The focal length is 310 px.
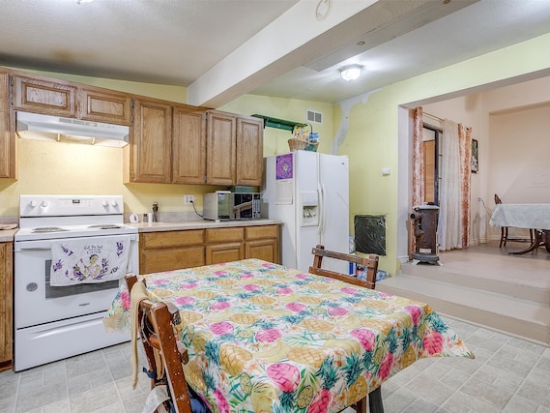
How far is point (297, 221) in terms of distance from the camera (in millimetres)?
3507

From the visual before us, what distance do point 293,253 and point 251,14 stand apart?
2412mm

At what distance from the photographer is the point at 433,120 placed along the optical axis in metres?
4.91

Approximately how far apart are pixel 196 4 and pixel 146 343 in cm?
208

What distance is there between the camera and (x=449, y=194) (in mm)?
5126

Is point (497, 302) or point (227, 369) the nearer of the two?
point (227, 369)

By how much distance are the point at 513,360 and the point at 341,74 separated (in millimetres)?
3112

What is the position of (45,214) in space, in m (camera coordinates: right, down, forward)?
(-1.99, 0.07, 2.72)

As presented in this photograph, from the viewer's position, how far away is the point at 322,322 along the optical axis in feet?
3.15

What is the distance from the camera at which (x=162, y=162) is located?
10.2ft

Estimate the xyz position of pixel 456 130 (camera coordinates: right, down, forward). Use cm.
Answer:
(323, -136, 531)

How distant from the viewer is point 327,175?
3757mm

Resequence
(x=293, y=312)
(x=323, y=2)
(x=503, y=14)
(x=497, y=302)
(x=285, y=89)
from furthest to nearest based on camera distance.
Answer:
(x=285, y=89) > (x=497, y=302) > (x=503, y=14) > (x=323, y=2) > (x=293, y=312)

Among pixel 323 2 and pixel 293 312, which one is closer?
pixel 293 312

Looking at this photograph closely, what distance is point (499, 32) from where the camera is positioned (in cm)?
263

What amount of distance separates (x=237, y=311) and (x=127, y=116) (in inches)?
99.9

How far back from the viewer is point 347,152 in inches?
183

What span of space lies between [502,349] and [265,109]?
364 cm

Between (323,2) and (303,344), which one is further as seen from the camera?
(323,2)

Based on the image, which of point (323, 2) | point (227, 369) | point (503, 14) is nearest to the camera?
point (227, 369)

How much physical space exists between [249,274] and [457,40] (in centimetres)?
287

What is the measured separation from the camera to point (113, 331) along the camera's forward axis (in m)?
1.35

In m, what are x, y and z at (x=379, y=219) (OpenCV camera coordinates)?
(1.43, 0.17, 4.11)
